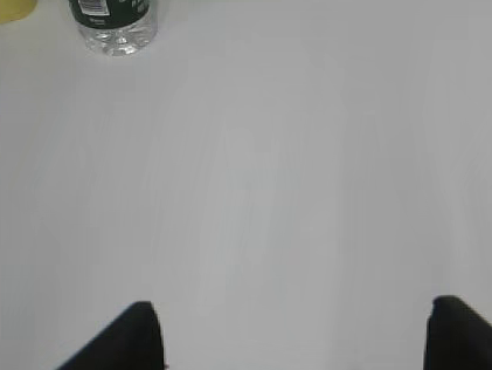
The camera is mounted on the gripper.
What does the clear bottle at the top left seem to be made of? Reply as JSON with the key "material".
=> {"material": "plastic"}
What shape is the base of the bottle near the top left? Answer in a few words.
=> Round
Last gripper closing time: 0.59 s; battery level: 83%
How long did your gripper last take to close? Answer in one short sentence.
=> My gripper last took 0.59 s to close.
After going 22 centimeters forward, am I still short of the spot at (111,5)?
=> Yes.
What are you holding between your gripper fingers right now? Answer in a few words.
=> Nothing
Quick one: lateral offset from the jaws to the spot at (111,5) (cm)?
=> Left by 11.5 centimeters.
